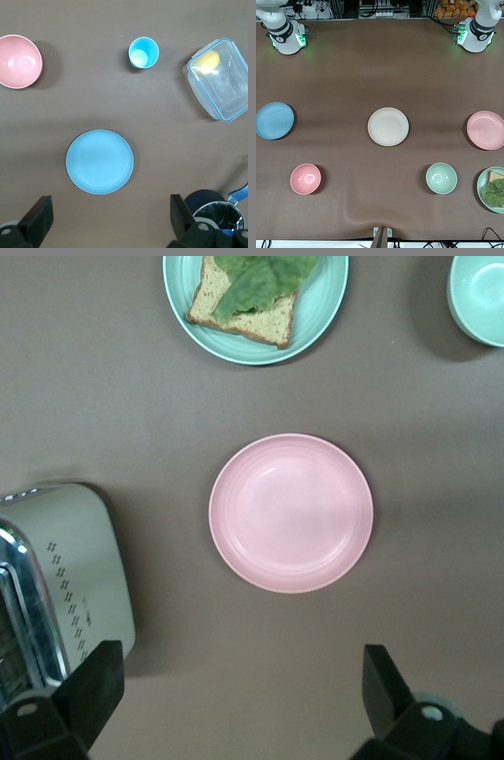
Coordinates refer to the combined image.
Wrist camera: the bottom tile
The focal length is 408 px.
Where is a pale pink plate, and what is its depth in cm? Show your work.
Pixel: (292, 513)
Endpoints: (233, 455), (348, 571)
Size in pixels = √((348 − 233)² + (571 − 455)²) = 163 px
True size ≈ 20.0 cm
Distance = focal length × true size ÷ size in pixels = 408 × 20.0 ÷ 163 = 50.1 cm
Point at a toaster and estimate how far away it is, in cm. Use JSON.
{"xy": [24, 591], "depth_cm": 36.3}
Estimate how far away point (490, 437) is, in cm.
48.3
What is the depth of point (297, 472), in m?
0.503
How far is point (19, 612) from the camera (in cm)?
36.9
